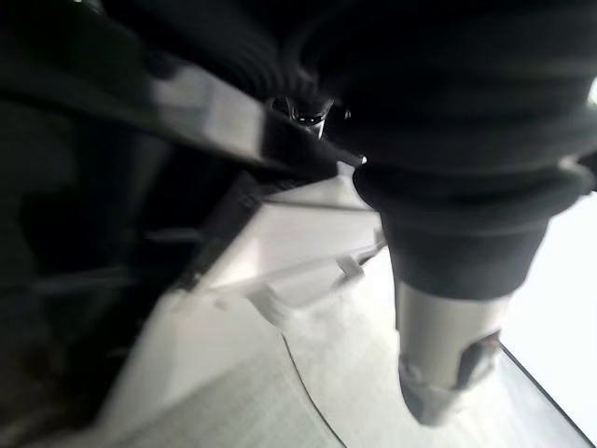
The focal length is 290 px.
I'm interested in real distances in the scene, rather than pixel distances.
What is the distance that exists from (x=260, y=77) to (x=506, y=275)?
7.6 cm

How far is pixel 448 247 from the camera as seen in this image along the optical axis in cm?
6.6

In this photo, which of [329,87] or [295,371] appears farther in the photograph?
[295,371]

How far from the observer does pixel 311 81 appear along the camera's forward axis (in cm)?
7.5

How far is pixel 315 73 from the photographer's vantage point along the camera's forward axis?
0.069 m

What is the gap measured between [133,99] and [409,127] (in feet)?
0.221

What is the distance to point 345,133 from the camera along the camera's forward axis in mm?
69

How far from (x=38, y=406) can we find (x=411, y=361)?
0.857ft

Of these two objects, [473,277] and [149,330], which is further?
[149,330]

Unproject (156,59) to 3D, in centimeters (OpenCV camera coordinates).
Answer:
(-3.6, -4.4, 7.1)

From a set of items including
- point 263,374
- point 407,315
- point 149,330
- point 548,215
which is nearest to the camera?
point 548,215

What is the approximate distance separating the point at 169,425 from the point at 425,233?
655mm

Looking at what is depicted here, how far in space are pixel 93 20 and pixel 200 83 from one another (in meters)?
0.025

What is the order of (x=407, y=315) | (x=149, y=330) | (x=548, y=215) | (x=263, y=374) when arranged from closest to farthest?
(x=548, y=215)
(x=407, y=315)
(x=149, y=330)
(x=263, y=374)

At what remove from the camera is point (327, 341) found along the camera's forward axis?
1.038 m

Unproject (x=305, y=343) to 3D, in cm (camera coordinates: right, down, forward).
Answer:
(0.7, 33.7, 94.9)

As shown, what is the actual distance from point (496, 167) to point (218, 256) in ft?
0.245

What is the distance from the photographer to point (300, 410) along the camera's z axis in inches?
30.06

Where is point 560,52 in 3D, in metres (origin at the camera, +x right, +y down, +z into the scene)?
(0.043, -0.031, 0.048)

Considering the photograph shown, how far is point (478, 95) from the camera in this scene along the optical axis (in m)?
0.050

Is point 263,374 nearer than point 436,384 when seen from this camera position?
No

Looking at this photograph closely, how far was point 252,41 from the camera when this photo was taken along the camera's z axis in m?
0.060

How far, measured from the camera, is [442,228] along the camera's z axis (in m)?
0.064
